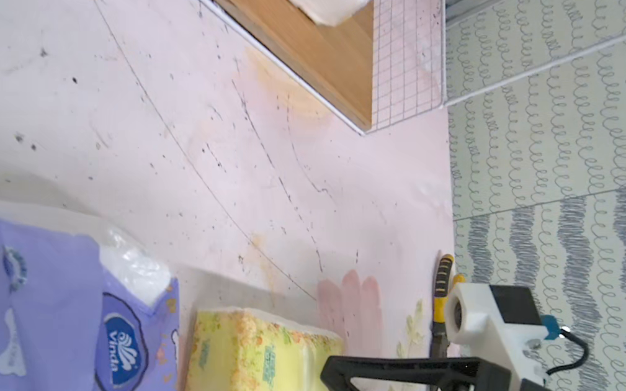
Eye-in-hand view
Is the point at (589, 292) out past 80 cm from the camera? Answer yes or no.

no

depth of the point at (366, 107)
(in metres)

It's about 0.425 m away.

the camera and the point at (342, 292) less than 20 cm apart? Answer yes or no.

no

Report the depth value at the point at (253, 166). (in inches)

11.7 in or so.

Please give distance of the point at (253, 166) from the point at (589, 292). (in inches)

About 18.9 in, straight-line.

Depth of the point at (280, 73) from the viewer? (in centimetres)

34.5 cm.

